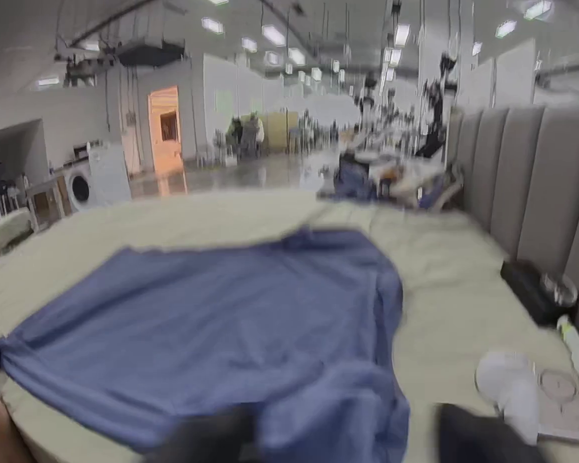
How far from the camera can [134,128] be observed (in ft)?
23.518

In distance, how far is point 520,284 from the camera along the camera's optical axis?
346 mm

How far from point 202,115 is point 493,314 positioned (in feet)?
25.653

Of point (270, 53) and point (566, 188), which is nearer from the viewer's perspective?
point (566, 188)

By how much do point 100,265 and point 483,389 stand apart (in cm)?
78.3

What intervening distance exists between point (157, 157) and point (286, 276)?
8.186 m

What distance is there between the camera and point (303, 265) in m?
0.507

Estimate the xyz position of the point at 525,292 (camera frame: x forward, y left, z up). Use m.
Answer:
(0.327, -0.363, -0.079)

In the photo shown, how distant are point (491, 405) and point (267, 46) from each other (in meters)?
8.604

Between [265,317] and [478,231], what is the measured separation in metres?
0.585

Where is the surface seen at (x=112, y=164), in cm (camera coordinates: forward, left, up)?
(297.0, 209.1, 86.1)

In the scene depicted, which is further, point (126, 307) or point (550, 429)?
point (126, 307)

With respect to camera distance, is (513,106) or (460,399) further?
(513,106)

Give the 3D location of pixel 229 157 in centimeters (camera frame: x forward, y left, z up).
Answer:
(684.2, 148.5, 183.1)

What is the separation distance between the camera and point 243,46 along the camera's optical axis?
6.948 m

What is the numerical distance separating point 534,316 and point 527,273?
10.2 centimetres

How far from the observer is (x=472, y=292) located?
1.237 feet

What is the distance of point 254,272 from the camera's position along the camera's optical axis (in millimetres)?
504

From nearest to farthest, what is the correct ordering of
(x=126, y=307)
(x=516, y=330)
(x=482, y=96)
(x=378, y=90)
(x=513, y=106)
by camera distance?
(x=516, y=330)
(x=126, y=307)
(x=513, y=106)
(x=482, y=96)
(x=378, y=90)

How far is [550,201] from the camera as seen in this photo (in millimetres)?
350

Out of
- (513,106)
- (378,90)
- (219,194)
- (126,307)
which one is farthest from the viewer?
(378,90)

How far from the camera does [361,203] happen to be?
920 mm

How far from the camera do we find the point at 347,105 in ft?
23.198
